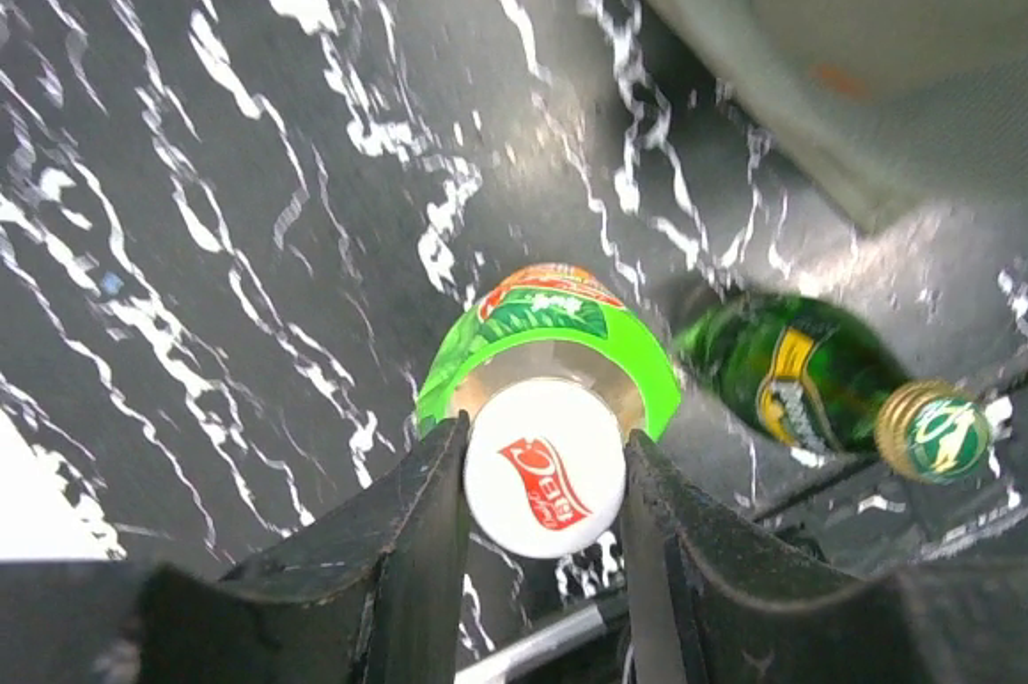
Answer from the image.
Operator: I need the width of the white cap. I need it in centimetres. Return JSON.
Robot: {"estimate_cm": 2.9}
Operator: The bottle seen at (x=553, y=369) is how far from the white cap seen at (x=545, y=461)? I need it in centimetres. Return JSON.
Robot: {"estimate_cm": 2.3}
